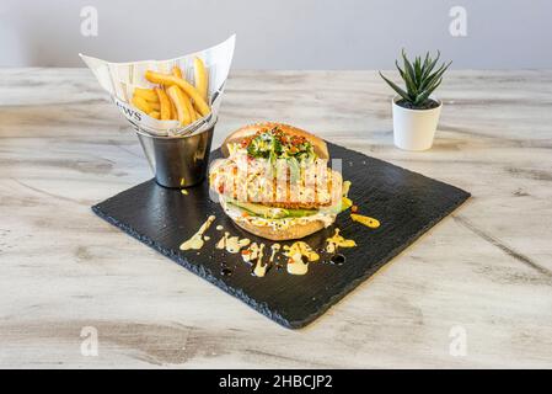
Question: distance from camera to the white ceramic pot located at <414, 126> (cm)? Reply in plain English.
Answer: It's 102.4 cm away.

Question: What's the grasp width for the sandwich located at <277, 181> (cm)? Reply in plain English.
Answer: Around 11.0 cm across.

Question: To grasp the white ceramic pot located at <414, 126>, what opening width is needed (cm)? Reply in plain English.
Answer: I'd estimate 6.6 cm.

Question: If I'm looking through this camera, how far away is the french fry located at <181, 85> (cm)? Reply in plain English.
Answer: 93.8 cm from the camera.

Question: how far between the sandwich located at <277, 181> and the french fry located at <181, 85>
(in cm) Reply in plain English.
Answer: Close to 15.3 cm.

